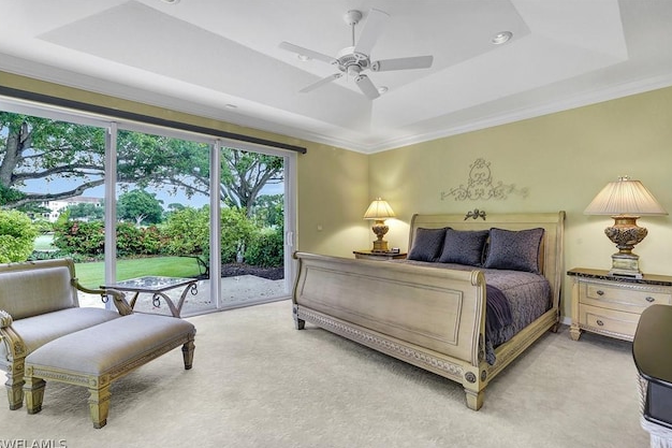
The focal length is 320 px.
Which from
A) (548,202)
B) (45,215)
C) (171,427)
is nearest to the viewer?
(171,427)

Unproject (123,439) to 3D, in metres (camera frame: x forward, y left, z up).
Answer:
(1.80, 1.21, -1.24)

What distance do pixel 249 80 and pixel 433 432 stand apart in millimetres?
3693

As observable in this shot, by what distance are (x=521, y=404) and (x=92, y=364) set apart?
276cm

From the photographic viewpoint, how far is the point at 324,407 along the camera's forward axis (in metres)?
2.14

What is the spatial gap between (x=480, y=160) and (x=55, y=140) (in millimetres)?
5200

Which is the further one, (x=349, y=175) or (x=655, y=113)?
(x=349, y=175)

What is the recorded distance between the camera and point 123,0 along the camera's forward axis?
8.27 feet

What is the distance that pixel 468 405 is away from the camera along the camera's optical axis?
2.13 metres

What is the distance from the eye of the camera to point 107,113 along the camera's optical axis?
346cm

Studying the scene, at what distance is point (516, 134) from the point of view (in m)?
4.27

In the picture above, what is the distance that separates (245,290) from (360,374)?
8.94 feet

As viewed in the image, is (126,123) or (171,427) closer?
(171,427)

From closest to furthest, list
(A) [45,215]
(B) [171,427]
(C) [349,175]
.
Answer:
(B) [171,427] < (A) [45,215] < (C) [349,175]

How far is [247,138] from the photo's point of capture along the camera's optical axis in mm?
4603

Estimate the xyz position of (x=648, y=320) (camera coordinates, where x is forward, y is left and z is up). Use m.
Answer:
(1.39, -1.37, -0.42)

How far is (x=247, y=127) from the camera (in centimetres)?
470

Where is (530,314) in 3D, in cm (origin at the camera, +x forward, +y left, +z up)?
(298, -183, -85)

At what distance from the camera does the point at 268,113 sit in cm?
437

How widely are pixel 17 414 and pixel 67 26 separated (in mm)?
2950

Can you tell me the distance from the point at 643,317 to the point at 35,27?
14.7 feet

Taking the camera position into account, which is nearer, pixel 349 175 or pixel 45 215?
pixel 45 215

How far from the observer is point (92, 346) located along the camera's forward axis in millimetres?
1993
